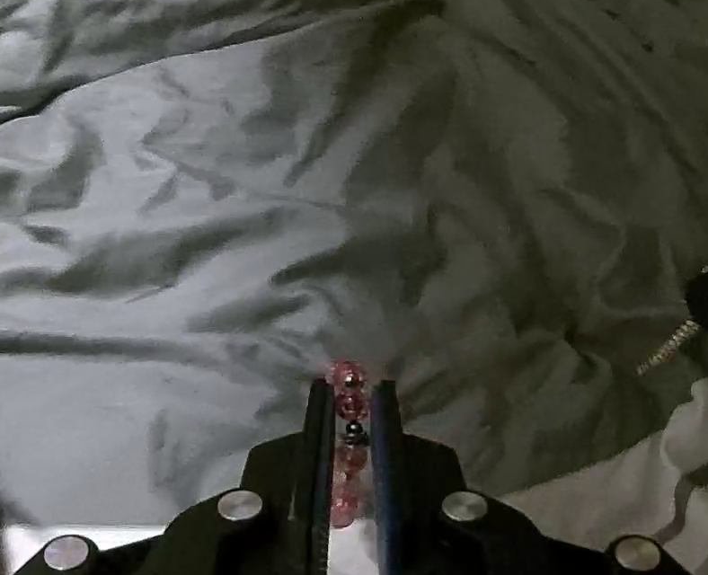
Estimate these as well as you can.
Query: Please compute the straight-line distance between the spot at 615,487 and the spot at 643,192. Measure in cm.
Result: ~19.5cm
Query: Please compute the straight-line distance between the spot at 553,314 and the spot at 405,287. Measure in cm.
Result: ~7.8cm
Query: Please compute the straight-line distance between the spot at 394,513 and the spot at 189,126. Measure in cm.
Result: ~24.9cm
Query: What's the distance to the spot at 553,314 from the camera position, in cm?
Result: ~26.7cm
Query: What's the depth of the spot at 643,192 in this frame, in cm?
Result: ~31.9cm
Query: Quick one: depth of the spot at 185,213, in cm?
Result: ~24.4cm
